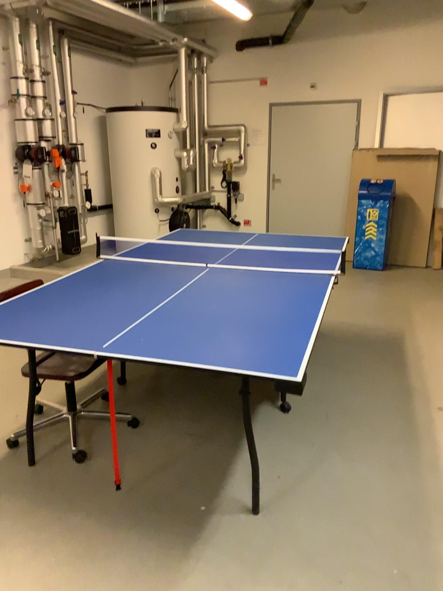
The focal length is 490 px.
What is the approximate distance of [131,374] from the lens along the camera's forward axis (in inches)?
129

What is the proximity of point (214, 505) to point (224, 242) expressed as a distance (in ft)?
5.16

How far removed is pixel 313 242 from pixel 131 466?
1.93 meters

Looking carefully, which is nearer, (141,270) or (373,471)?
(373,471)

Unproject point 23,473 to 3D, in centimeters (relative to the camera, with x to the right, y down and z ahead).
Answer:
(-94, 87, 232)

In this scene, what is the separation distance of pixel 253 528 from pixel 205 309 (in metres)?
0.93

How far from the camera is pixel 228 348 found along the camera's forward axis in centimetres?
181

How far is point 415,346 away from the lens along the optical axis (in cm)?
370

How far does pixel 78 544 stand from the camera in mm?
1875

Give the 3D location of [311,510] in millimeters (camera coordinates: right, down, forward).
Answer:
(383, 930, 2062)

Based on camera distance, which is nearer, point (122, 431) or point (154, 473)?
point (154, 473)

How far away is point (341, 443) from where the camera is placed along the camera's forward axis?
8.25 feet

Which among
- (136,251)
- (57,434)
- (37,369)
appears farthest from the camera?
(136,251)

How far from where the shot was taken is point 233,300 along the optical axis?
2.36 m

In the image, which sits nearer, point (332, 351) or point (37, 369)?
point (37, 369)

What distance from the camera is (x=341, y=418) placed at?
9.03 feet

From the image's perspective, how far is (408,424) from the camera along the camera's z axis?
2678 mm

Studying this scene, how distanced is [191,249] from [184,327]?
117cm

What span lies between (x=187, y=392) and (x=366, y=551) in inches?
58.2

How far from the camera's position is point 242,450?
8.13 feet

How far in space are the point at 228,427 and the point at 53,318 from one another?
1.13m

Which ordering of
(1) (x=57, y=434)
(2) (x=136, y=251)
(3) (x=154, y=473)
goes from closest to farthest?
1. (3) (x=154, y=473)
2. (1) (x=57, y=434)
3. (2) (x=136, y=251)

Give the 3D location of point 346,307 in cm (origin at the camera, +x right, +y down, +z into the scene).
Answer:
(118, 17, 459)
